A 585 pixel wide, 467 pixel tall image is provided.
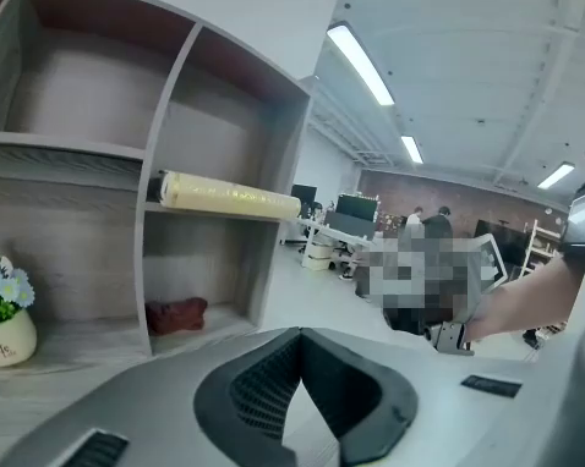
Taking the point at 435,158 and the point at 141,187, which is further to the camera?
the point at 435,158

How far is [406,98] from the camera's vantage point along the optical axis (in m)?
2.03

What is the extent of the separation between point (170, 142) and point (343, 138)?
4483 millimetres

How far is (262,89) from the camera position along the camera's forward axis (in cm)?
34.6

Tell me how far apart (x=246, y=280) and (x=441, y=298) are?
42.3 centimetres

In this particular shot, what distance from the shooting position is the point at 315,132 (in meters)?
3.85

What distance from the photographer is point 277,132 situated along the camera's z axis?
0.41 m

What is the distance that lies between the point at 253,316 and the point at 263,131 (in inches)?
18.62

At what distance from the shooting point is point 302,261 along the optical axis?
3.23 m

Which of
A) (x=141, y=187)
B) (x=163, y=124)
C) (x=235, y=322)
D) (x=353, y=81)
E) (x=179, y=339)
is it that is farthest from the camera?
(x=353, y=81)

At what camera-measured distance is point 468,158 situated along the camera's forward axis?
2786 mm

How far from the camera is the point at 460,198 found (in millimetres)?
3440

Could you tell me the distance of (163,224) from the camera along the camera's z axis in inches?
13.72

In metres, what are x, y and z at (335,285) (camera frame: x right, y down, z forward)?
(0.655, 0.795, 2.709)

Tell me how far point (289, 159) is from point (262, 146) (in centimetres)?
11.7

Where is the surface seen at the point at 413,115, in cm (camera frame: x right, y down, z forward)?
(194.2, -194.0, 236.0)

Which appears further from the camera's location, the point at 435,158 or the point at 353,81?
the point at 435,158

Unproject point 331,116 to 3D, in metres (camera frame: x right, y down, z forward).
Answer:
(0.737, -2.313, 3.240)

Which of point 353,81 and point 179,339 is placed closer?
point 179,339

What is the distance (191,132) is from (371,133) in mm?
4086

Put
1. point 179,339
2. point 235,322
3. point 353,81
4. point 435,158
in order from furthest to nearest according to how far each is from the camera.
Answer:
1. point 435,158
2. point 353,81
3. point 235,322
4. point 179,339

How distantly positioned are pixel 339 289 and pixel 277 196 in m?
2.56

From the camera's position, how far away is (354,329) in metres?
1.73
